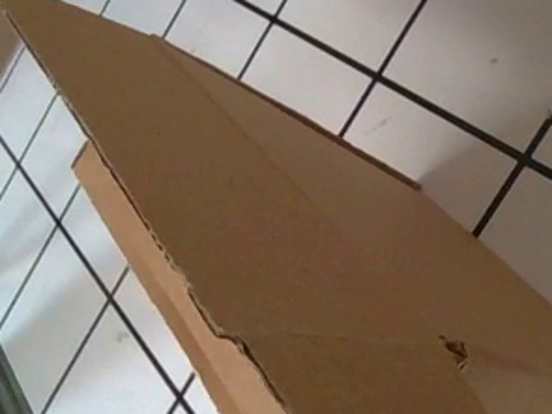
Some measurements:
> Which is nearer to us in this shot, the spot at pixel (x=169, y=351) or the spot at pixel (x=257, y=388)?
A) the spot at pixel (x=257, y=388) B) the spot at pixel (x=169, y=351)
A
> Which is nearer to us in this shot, the spot at pixel (x=436, y=100) or the spot at pixel (x=77, y=240)?
A) the spot at pixel (x=77, y=240) B) the spot at pixel (x=436, y=100)
B
> Which is nearer to us in this shot, the spot at pixel (x=204, y=188) or the spot at pixel (x=58, y=300)?
A) the spot at pixel (x=204, y=188) B) the spot at pixel (x=58, y=300)
A
> What is the distance between the camera and the spot at pixel (x=32, y=411)?
A) 11.5 inches B) 19.7 inches
B
> Between the spot at pixel (x=436, y=100) and the spot at pixel (x=32, y=411), what's the distance?
A) 19.6 inches B) 13.3 inches
B
